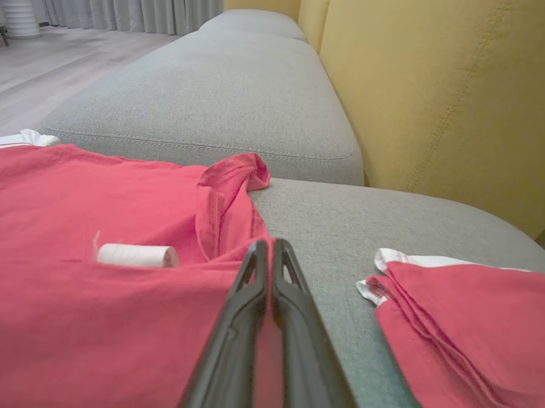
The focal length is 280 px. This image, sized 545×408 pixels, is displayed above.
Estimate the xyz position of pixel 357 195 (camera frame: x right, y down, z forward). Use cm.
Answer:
(9.2, -0.9, 30.9)

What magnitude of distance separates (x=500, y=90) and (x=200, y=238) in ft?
1.291

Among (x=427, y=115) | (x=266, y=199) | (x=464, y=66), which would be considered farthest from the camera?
(x=427, y=115)

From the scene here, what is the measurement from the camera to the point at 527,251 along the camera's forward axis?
0.890 ft

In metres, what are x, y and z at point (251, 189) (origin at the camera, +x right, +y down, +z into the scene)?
(-0.020, -0.014, 0.274)

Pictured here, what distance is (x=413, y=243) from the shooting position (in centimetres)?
23.6

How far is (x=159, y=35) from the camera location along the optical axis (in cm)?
301.9

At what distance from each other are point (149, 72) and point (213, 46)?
32.0 centimetres

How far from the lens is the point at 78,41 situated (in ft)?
8.142

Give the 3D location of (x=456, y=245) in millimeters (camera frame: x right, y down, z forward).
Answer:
(163, 37, 248)

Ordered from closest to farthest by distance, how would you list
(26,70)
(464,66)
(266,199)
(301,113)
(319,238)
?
(319,238) → (266,199) → (464,66) → (301,113) → (26,70)

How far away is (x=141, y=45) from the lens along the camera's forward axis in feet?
8.277

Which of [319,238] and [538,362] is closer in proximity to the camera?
[538,362]

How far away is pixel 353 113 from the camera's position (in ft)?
2.193

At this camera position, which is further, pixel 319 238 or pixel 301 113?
pixel 301 113

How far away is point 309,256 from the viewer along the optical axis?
0.202 m

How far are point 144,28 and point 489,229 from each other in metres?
3.729

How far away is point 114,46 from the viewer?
2.414 m

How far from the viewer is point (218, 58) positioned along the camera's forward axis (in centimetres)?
72.6

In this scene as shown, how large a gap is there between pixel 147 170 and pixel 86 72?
200.8 cm

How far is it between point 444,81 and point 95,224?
433 millimetres

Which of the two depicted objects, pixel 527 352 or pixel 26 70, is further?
pixel 26 70

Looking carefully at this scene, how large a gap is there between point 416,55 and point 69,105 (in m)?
0.554
